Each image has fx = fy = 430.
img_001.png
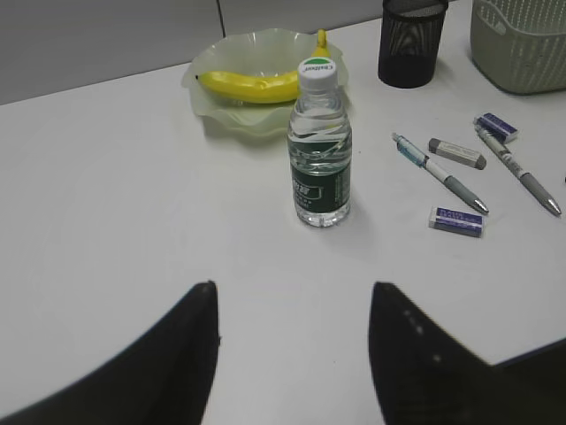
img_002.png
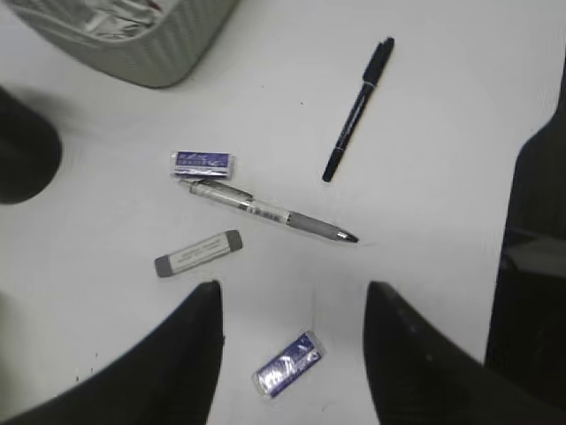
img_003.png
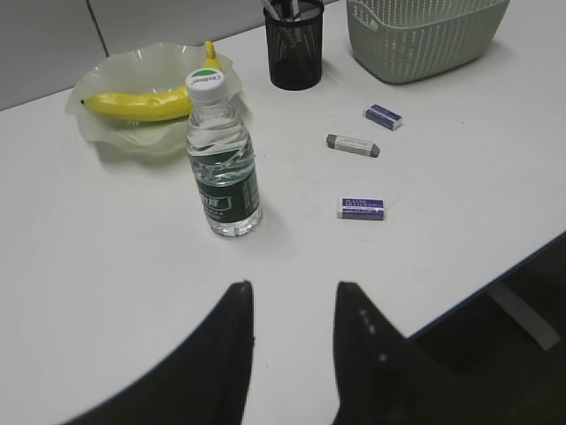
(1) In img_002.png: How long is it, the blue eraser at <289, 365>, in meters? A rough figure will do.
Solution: 0.05
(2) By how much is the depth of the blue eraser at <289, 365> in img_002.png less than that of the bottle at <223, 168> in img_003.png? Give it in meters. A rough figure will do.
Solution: 0.06
